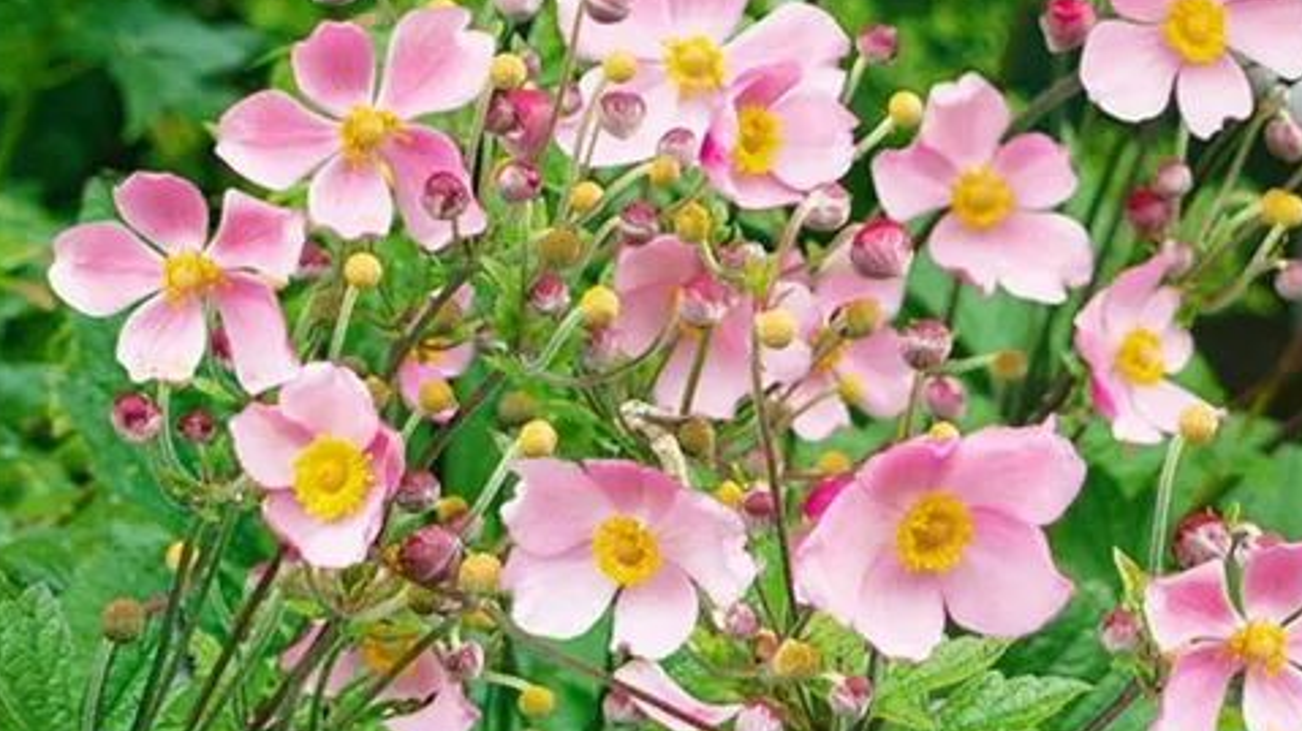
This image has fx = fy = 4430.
The real-world distance between the point at column 819, row 101 and the pink flower at column 944, row 539 is approximately 106 millimetres.
Between the point at column 1113, row 498 and the pink flower at column 944, row 539, the one that lies farther from the camera is the point at column 1113, row 498.
The distance of the point at column 765, row 134 from the point at column 319, row 91 is about 100 millimetres.
